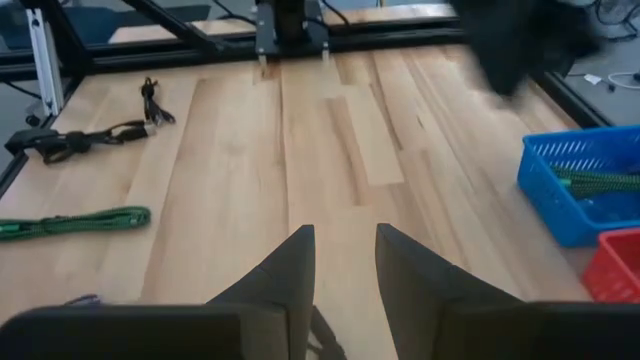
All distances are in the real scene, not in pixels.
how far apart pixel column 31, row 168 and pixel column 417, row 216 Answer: 47.3cm.
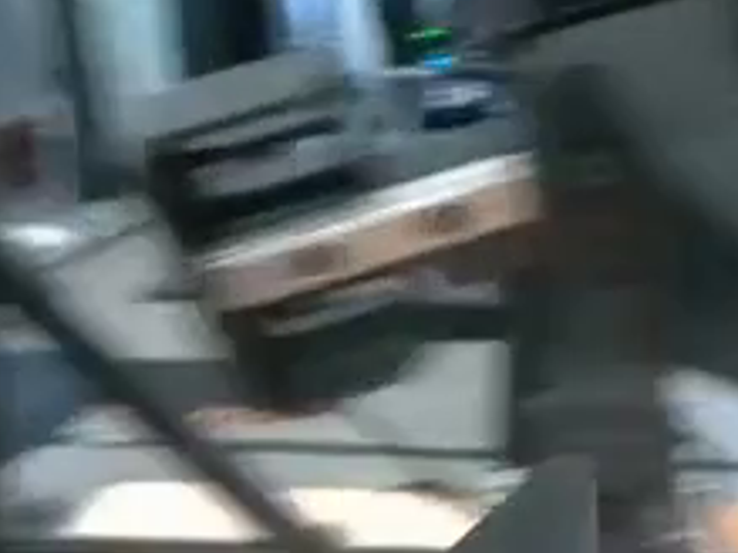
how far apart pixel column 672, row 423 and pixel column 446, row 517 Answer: 23.0cm.
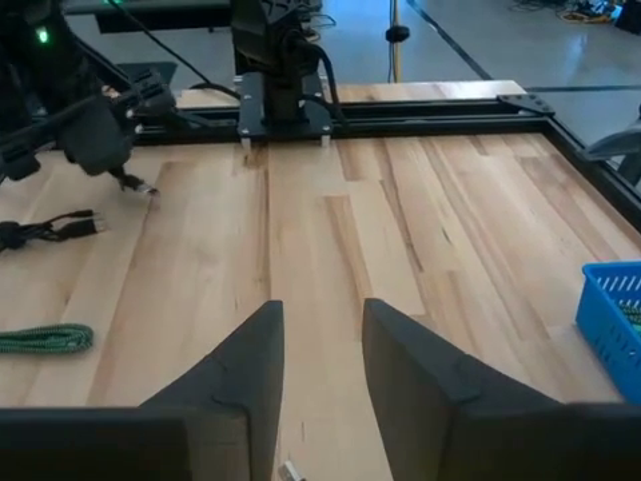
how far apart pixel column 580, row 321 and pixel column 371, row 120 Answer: 36.2cm.
